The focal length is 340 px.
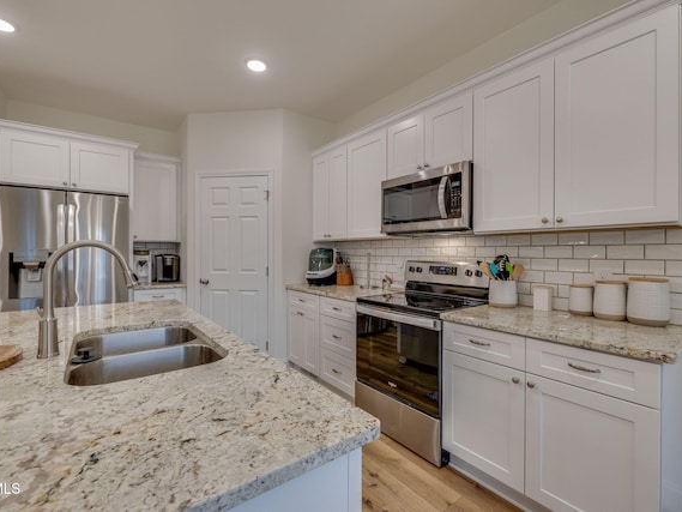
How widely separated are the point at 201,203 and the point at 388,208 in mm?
2053

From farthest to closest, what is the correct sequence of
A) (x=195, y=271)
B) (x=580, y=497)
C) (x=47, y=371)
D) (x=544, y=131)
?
(x=195, y=271), (x=544, y=131), (x=580, y=497), (x=47, y=371)

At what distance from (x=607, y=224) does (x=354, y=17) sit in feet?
6.15

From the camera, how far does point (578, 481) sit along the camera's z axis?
140 centimetres

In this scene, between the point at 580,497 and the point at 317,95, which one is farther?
the point at 317,95

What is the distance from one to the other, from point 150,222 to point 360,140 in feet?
8.12

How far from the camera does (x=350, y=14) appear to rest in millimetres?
2125

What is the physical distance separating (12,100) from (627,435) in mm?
5120

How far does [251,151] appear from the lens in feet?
11.6

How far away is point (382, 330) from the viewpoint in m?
2.29

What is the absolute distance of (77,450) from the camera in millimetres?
571

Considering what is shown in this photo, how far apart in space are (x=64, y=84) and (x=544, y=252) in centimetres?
405

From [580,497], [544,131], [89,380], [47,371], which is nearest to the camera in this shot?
[47,371]

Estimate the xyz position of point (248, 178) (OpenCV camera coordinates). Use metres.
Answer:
(-0.96, -0.81, 3.52)

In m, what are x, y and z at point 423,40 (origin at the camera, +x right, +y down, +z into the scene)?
(0.58, -1.51, 2.38)

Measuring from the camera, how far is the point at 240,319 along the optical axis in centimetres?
351

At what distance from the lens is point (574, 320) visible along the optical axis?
1679 mm

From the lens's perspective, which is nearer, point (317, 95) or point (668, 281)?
point (668, 281)

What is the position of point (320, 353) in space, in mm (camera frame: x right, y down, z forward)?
(-180, 858, 3000)

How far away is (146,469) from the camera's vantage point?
20.4 inches

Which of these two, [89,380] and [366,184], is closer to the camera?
[89,380]

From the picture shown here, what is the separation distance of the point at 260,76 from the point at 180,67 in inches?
24.8

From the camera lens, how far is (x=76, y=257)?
9.55ft
